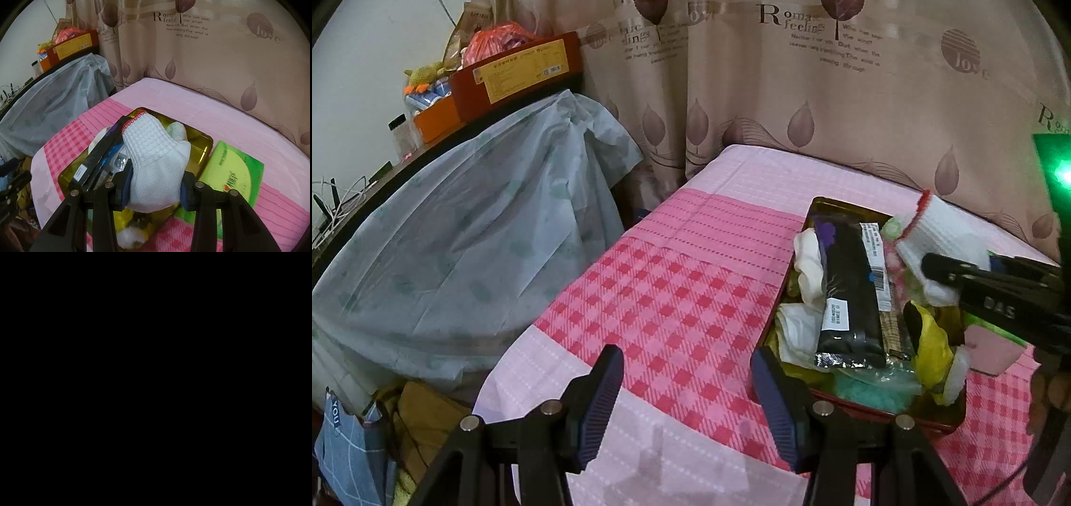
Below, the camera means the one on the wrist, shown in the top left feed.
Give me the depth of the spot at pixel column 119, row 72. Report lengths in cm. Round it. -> 50
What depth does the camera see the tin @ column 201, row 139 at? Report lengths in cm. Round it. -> 20
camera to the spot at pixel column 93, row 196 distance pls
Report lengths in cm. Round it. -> 7
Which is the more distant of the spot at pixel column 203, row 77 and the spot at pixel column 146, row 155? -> spot at pixel column 203, row 77
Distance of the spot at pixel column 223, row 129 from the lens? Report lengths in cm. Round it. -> 26
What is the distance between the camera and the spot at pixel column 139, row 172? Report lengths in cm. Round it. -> 10
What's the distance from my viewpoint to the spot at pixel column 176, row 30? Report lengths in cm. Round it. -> 28
